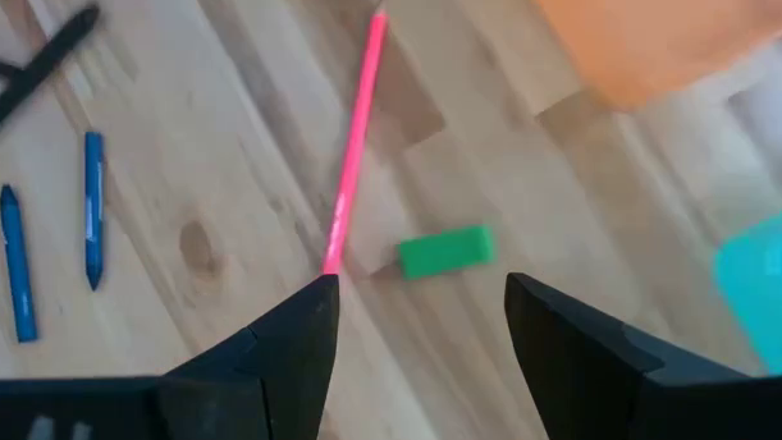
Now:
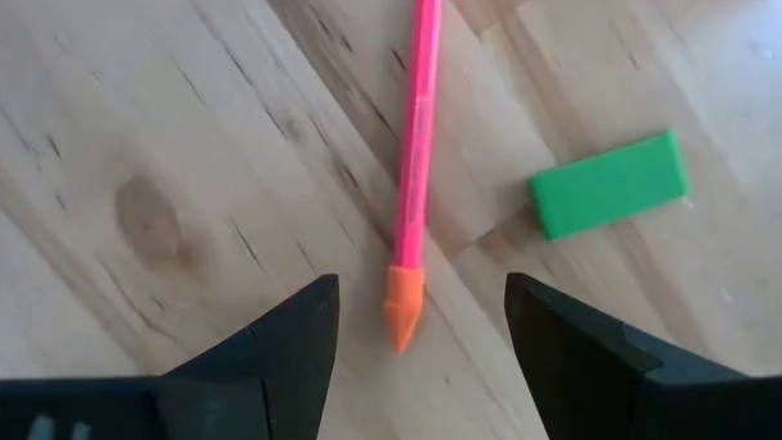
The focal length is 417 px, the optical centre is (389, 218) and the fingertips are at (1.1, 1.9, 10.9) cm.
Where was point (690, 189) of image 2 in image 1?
[494, 256]
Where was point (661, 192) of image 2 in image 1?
[472, 256]
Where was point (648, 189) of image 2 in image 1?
[465, 254]
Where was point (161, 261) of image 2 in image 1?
[201, 274]
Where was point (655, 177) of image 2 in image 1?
[470, 247]
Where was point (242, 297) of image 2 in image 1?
[240, 300]
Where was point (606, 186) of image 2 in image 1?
[441, 250]
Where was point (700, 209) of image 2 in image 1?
[502, 268]
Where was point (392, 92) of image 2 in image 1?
[331, 190]
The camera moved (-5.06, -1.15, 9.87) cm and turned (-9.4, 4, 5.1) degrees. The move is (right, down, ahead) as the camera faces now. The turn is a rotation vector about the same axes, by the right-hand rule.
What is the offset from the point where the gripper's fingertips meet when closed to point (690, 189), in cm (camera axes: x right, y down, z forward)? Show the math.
In image 1: (494, 256)
Lens distortion: small
With the camera's turn undone = (494, 256) rotated by (9.4, -4, -5.1) degrees = (463, 179)
Parallax in x = 463 - 690 = -227 px
Pixels from centre = 463 - 389 = 74 px
Depth = (focal length * move right - pixels from centre * move ahead) / parallax = (417 * (-5.06) - 74 * 9.87) / (-227) = (-2110.02 - 730.38) / (-227) = -2840.4 / (-227) = 12.5 cm
Right of the camera ≈ 9.2 cm
Down from the camera ≈ -0.9 cm
Offset = (right, down, depth) - fingertips = (9.2, -0.9, 12.5) - (1.1, 1.9, 10.9) = (8.1, -2.8, 1.6) cm
If I closed now, would that point be between the fingertips? no
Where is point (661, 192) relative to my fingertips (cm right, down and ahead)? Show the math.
In image 1: (472, 256)
Lens distortion: small
With the camera's turn undone = (472, 256) rotated by (9.4, -4, -5.1) degrees = (442, 181)
Parallax in x = 442 - 661 = -219 px
Pixels from centre = 442 - 389 = 53 px
Depth = (focal length * move right - pixels from centre * move ahead) / parallax = (417 * (-5.06) - 53 * 9.87) / (-219) = (-2110.02 - 523.11) / (-219) = -2633.13 / (-219) = 12.0 cm
Right of the camera = (x - centre x) * depth / focal length = (661 - 389) * 12.0 / 417 = 7.8 cm
Down from the camera = (y - centre y) * depth / focal length = (192 - 218) * 12.0 / 417 = -0.7 cm
Offset = (right, down, depth) - fingertips = (7.8, -0.7, 12.0) - (1.1, 1.9, 10.9) = (6.7, -2.6, 1.1) cm
If I closed now, would that point be between the fingertips? no
